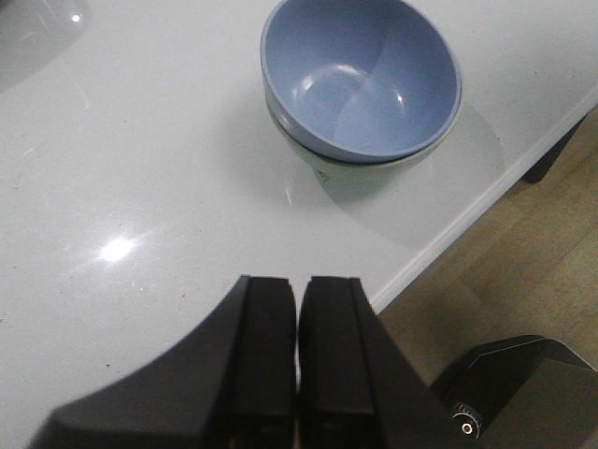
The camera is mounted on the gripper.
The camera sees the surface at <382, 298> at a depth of 12.1 inches.
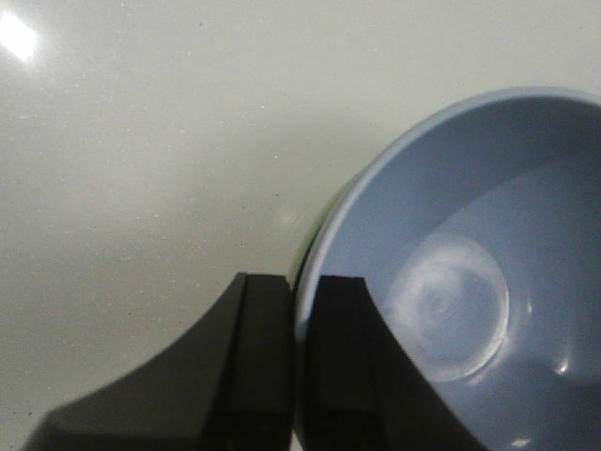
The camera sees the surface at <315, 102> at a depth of 8.0 inches.
